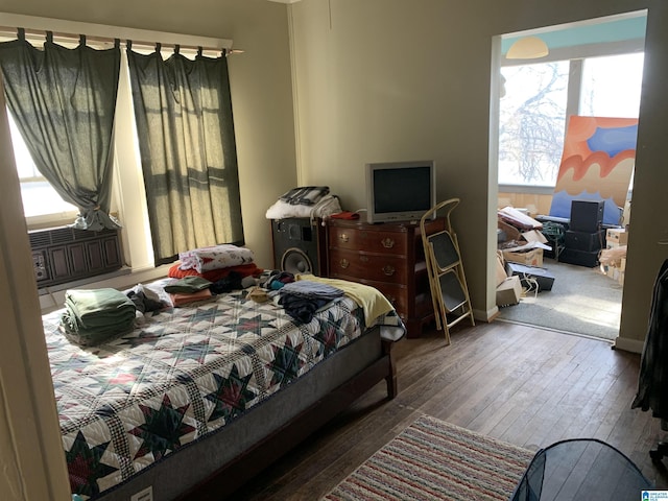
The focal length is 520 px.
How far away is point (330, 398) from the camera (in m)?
2.58

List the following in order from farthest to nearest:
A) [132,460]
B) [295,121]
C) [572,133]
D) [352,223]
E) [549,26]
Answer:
1. [572,133]
2. [295,121]
3. [352,223]
4. [549,26]
5. [132,460]

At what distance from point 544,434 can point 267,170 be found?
3077 mm

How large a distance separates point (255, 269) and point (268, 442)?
1294mm

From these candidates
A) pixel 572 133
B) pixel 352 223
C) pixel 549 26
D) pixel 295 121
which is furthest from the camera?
pixel 572 133

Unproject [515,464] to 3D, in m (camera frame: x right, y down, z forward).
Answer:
(0.82, 0.97, 2.37)

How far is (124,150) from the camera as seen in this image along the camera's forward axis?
364cm

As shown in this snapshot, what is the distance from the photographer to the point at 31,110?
3061 mm

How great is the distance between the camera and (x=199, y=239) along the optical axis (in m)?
4.09

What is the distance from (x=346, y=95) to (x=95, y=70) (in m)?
2.01

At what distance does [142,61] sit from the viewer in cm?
359

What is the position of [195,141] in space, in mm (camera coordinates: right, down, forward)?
(-1048, -827, 3959)

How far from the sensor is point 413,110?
4.13 m

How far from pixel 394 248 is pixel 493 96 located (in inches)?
51.3

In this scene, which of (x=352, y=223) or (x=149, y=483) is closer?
(x=149, y=483)

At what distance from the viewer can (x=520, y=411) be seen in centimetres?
281

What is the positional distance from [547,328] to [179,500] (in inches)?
117

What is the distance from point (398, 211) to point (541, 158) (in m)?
3.39

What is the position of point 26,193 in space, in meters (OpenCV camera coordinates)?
(-1.94, -0.36, 3.30)

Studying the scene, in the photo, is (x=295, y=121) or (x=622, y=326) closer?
(x=622, y=326)

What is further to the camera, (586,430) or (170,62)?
(170,62)

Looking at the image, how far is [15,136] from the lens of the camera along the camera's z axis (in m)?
3.13

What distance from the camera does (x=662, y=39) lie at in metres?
3.03
